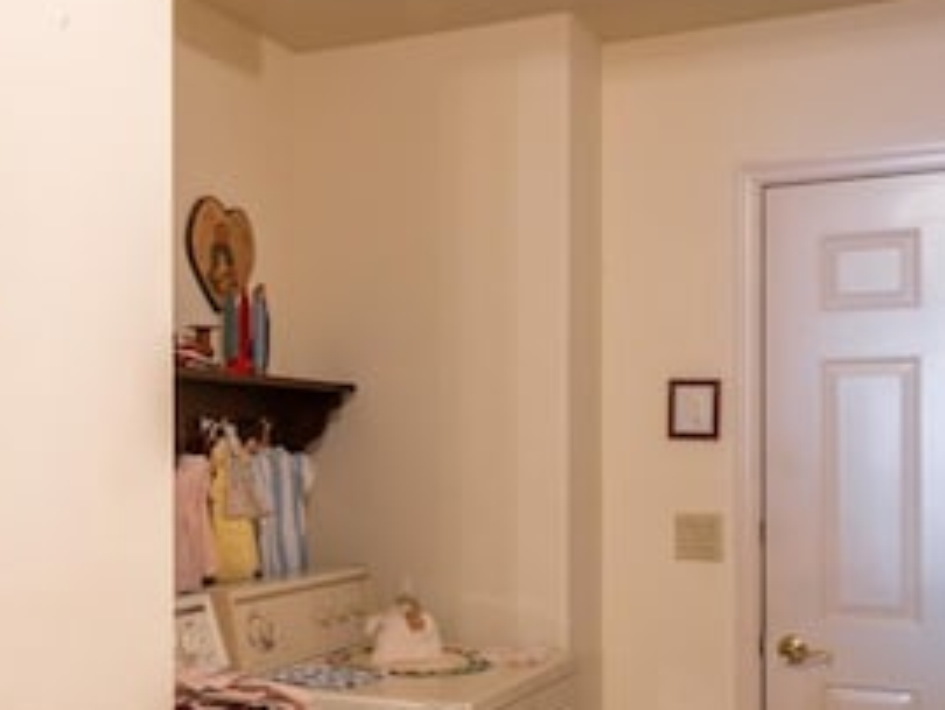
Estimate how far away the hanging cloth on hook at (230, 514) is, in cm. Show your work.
Endpoints: (227, 426), (236, 582)
True size ~ 36.6 cm
Apparent size = sqrt((236 - 227)**2 + (582 - 426)**2) = 156 px
Focal length ~ 1230 px
Depth = focal length * true size / apparent size = 1230 * 36.6 / 156 = 288.6 cm
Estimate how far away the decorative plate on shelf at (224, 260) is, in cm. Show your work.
Endpoints: (218, 197), (218, 311)
True size ~ 28.3 cm
Apparent size = 311 - 197 = 114 px
Depth = focal length * true size / apparent size = 1230 * 28.3 / 114 = 305.3 cm
